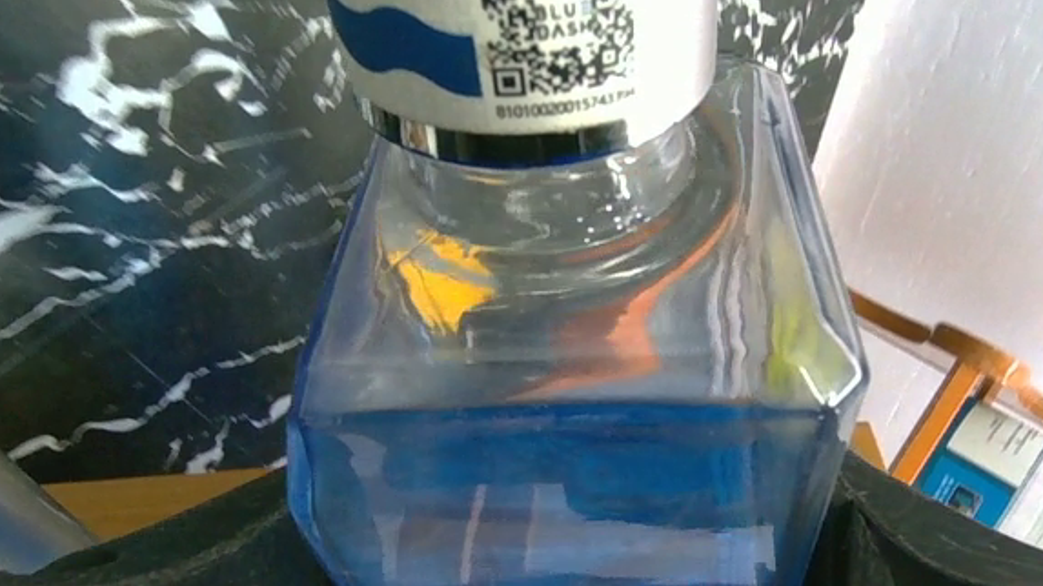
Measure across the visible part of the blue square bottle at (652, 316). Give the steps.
True span: about 5.5 cm
Endpoints: (319, 316), (850, 316)
Span in the image = 850 - 319 = 531 px
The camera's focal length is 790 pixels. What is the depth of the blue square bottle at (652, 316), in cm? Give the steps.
Distance from the camera = focal length * true span / span in the image = 790 * 5.5 / 531 = 8.2 cm
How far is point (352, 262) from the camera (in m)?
0.084
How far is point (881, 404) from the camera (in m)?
0.550
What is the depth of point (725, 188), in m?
0.090
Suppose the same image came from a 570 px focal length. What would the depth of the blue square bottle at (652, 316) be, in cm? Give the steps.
Distance from the camera = focal length * true span / span in the image = 570 * 5.5 / 531 = 5.9 cm
